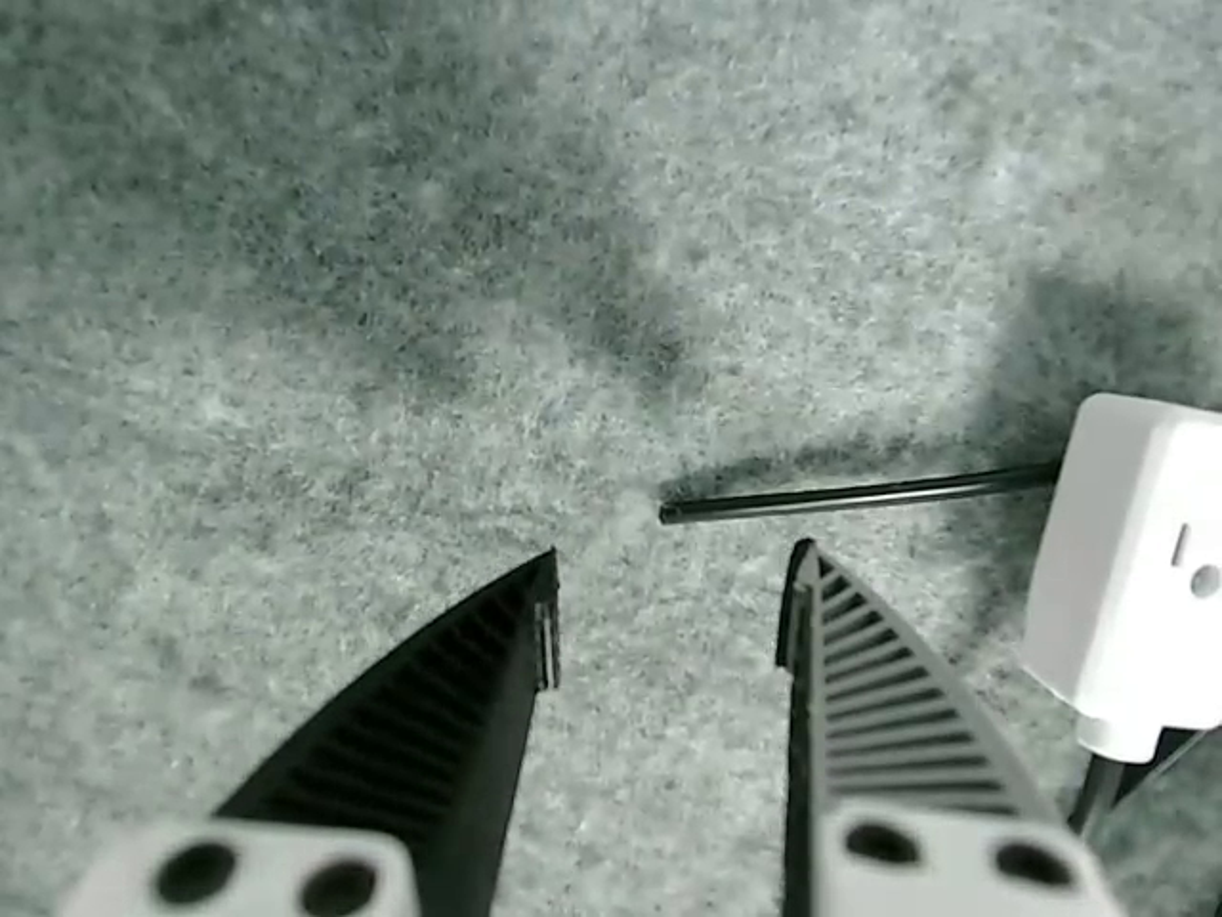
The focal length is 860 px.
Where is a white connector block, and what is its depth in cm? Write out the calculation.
Location: (1121, 640)
Edge pixels: (1121, 396), (1121, 759)
Size in pixels = 759 - 396 = 363 px
Real size: about 5.8 cm
Depth = focal length * real size / size in pixels = 860 * 5.8 / 363 = 13.7 cm
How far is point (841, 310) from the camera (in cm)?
14.0
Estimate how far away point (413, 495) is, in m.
0.150
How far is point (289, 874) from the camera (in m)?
0.070
